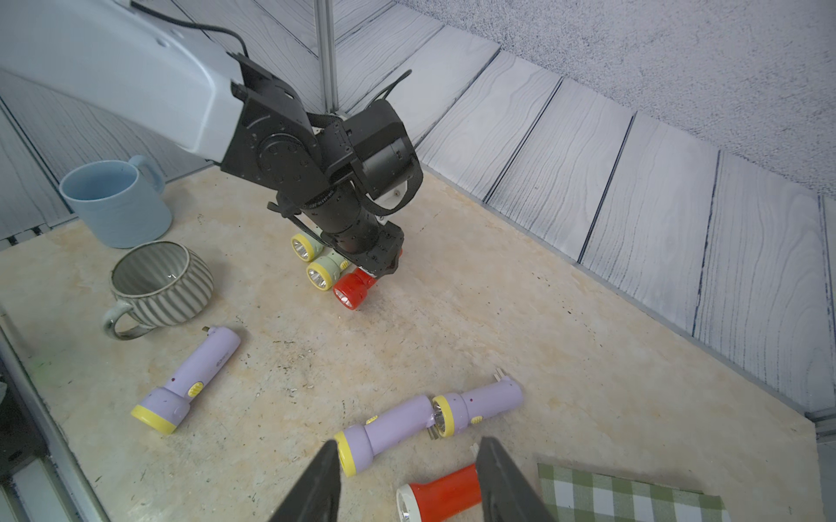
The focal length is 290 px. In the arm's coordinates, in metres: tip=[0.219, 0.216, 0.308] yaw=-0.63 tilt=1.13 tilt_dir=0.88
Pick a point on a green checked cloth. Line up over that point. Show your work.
Green checked cloth: pixel (581, 497)
Spot straight below the gripper: (379, 498)
Gap right in the image ≈ 0.233 m
Gap up in the image ≈ 0.003 m
Image right, in the arm's axes = (cos(yaw), sin(yaw)) = (cos(-0.63), sin(-0.63)) = (0.808, -0.589)
Image up, in the arm's axes = (-sin(yaw), cos(yaw)) = (0.589, 0.808)
Move = gap right × image right + gap up × image up = 0.233 × (0.808, -0.589) + 0.003 × (0.589, 0.808) = (0.190, -0.135) m
New position = tip + move = (0.219, 0.216) + (0.190, -0.135) = (0.409, 0.081) m
Length of the move = √(0.190² + (-0.135)²) = 0.233 m
Lined up before the move (within 0.02 m)? 0.233 ≥ 0.02, so no
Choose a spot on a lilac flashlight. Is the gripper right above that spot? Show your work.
Lilac flashlight: pixel (163, 406)
Spot straight below the gripper: (379, 498)
Gap right in the image ≈ -0.239 m
Gap up in the image ≈ 0.070 m
Image right, in the arm's axes = (cos(yaw), sin(yaw)) = (cos(-0.63), sin(-0.63)) = (0.808, -0.589)
Image up, in the arm's axes = (-sin(yaw), cos(yaw)) = (0.589, 0.808)
Move = gap right × image right + gap up × image up = -0.239 × (0.808, -0.589) + 0.070 × (0.589, 0.808) = (-0.152, 0.197) m
New position = tip + move = (0.219, 0.216) + (-0.152, 0.197) = (0.067, 0.413) m
Length of the move = √((-0.152)² + 0.197²) = 0.249 m
Lined up (within 0.02 m)? 0.249 ≥ 0.02, so no
